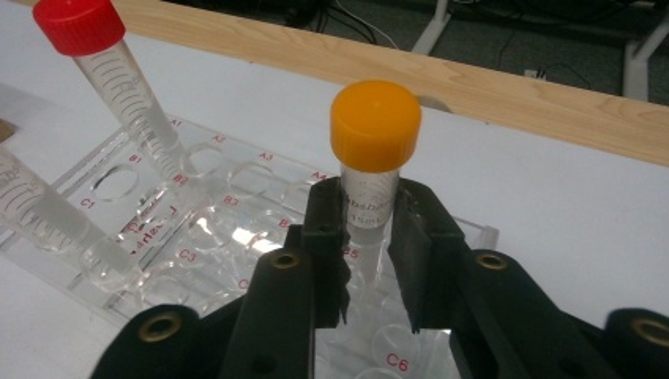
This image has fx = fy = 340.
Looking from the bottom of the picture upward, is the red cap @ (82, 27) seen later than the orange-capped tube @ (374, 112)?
yes
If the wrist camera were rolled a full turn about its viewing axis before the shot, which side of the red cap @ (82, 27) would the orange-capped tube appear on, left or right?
right
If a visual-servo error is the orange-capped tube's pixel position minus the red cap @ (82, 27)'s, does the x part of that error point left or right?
right
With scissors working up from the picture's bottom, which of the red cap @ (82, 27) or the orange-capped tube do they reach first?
the orange-capped tube
